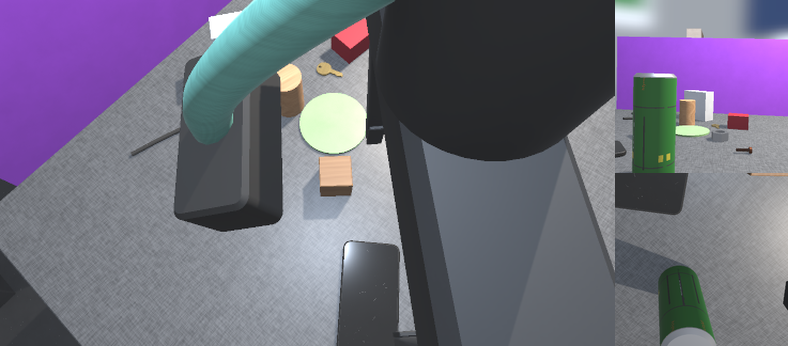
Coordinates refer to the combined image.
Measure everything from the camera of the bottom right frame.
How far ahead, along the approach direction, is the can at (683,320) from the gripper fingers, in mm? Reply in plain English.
The gripper's remaining advance to be level with the can at (683,320) is 156 mm.

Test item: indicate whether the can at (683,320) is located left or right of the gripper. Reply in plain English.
To grasp the can at (683,320), the jaws have to slide right.

